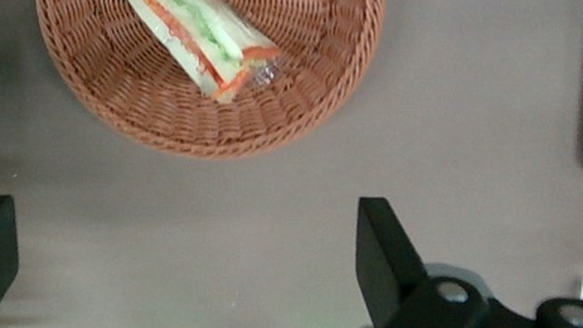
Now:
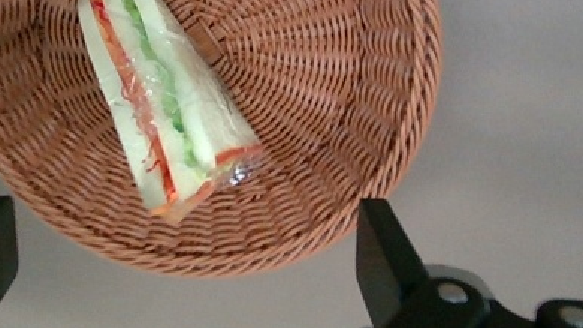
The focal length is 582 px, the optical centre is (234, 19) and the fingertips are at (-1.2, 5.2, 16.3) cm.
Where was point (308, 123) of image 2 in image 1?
[307, 22]
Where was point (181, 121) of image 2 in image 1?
[213, 36]
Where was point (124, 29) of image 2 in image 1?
out of view
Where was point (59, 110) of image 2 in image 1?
[130, 67]
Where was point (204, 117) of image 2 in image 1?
[227, 30]
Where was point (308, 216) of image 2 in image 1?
[325, 86]
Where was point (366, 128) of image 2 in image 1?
[347, 11]
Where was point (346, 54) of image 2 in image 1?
out of view
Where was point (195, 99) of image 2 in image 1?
[218, 20]
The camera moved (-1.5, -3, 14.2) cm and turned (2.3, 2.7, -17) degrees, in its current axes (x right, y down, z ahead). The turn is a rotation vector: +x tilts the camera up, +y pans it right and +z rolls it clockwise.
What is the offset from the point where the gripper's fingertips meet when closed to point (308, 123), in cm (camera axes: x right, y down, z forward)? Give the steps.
In image 1: (307, 22)
Lens distortion: small
Corrected for the turn = (307, 22) rotated by (-2.3, -2.7, 17) degrees = (272, 62)
Shift in y = 62 − 123 = -61 px
Pixels from centre = 62 − 19 = 43 px
Depth = (focal length × move down − pixels from centre × move ahead) ÷ shift = (582 × (-3) − 43 × 14.2) ÷ (-61) = (-1746 − 610.6) ÷ (-61) = -2356.6 ÷ (-61) = 38.6 cm
Right of the camera = (x − centre x) × depth ÷ focal length = (308 − 234) × 38.6 ÷ 582 = 4.9 cm
Down from the camera = (y − centre y) × depth ÷ focal length = (123 − 19) × 38.6 ÷ 582 = 6.9 cm
Offset = (right, down, depth) − fingertips = (4.9, 6.9, 38.6) − (-1.2, 5.2, 16.3) = (6.1, 1.7, 22.3) cm
Would the fingertips close on that exact spot? no
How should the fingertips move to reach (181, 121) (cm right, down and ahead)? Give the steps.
In image 1: (213, 36)
Lens distortion: small
Corrected for the turn = (213, 36) rotated by (-2.3, -2.7, 17) degrees = (178, 48)
Shift in y = 48 − 121 = -73 px
Pixels from centre = 48 − 19 = 29 px
Depth = (focal length × move down − pixels from centre × move ahead) ÷ shift = (582 × (-3) − 29 × 14.2) ÷ (-73) = (-1746 − 411.8) ÷ (-73) = -2157.8 ÷ (-73) = 29.6 cm
Right of the camera = (x − centre x) × depth ÷ focal length = (181 − 234) × 29.6 ÷ 582 = -2.7 cm
Down from the camera = (y − centre y) × depth ÷ focal length = (121 − 19) × 29.6 ÷ 582 = 5.2 cm
Offset = (right, down, depth) − fingertips = (-2.7, 5.2, 29.6) − (-1.2, 5.2, 16.3) = (-1.5, 0.0, 13.3) cm
Would the fingertips close on that exact spot? no
